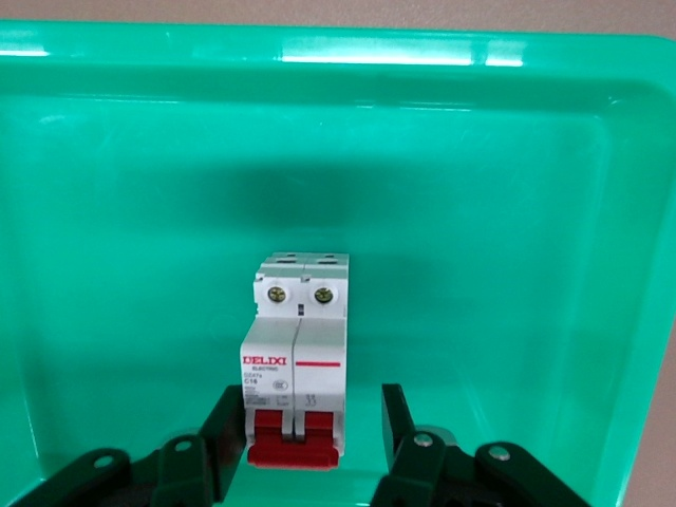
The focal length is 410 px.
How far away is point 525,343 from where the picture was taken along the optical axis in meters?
0.20

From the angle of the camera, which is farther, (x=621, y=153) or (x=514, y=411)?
(x=514, y=411)

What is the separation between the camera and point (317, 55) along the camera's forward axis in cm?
14.3

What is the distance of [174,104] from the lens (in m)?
0.18

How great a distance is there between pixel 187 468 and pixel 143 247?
12.4 cm

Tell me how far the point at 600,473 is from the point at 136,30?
26.6 centimetres

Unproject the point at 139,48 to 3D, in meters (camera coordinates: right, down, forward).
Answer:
(-0.071, -0.073, 0.143)

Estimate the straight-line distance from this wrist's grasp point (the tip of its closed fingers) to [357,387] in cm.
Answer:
5.5

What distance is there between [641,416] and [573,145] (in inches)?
4.73

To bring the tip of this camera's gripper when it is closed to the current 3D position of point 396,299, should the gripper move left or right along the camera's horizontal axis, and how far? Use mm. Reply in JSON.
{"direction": "right", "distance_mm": 38}

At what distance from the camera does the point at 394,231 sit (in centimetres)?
19.0

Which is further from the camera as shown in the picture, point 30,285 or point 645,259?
point 30,285

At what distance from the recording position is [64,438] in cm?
23.0

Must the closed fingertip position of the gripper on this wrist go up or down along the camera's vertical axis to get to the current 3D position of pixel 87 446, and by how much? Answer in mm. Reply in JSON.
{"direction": "down", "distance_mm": 49}

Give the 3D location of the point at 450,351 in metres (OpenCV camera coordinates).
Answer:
(0.056, 0.049, 0.206)

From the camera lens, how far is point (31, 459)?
22.7 cm

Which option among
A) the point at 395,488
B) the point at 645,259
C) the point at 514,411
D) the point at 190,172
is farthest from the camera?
the point at 514,411

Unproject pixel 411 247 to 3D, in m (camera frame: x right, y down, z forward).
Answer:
(0.033, -0.004, 0.192)

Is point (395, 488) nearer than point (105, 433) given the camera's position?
Yes

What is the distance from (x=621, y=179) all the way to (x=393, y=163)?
0.10 meters

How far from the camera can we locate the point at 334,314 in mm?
157

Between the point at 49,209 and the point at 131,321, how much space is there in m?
0.07

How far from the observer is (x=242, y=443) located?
5.81 inches

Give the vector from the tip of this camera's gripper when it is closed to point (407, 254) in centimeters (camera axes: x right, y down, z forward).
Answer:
(4.2, -6.0, 2.9)

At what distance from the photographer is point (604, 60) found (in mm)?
140

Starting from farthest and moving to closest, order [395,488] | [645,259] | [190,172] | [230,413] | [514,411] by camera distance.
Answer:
[514,411]
[190,172]
[645,259]
[230,413]
[395,488]

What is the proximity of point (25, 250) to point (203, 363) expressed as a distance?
0.10 metres
